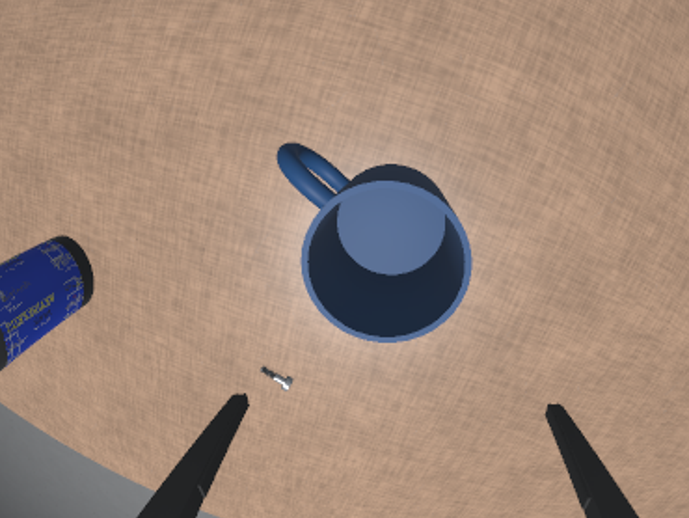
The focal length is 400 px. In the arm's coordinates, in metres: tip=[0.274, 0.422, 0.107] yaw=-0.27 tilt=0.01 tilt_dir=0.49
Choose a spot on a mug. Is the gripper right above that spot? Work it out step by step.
Mug: at (378, 248)
Where the gripper would land: (400, 243)
Error right in the picture: about -0.013 m
Error up in the picture: about -0.004 m
Picture right, in the arm's axes = (cos(yaw), sin(yaw)) = (cos(-0.27), sin(-0.27)) = (0.964, -0.267)
Picture up, in the arm's axes = (-sin(yaw), cos(yaw)) = (0.267, 0.964)
Move = error right * picture right + error up * picture up = -0.013 * (0.964, -0.267) + (-0.004) * (0.267, 0.964) = (-0.014, 0.000) m
Target = tip + move = (0.274, 0.422) + (-0.014, 0.000) = (0.260, 0.422) m
Length of the move = sqrt((-0.014)^2 + 0.000^2) = 0.014 m
Lined up (within 0.02 m)? 0.014 < 0.02, so yes
